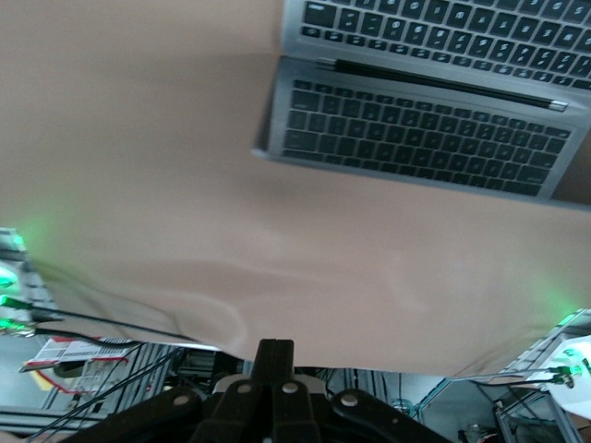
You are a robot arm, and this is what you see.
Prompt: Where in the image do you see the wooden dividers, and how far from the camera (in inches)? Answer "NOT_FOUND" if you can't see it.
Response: NOT_FOUND

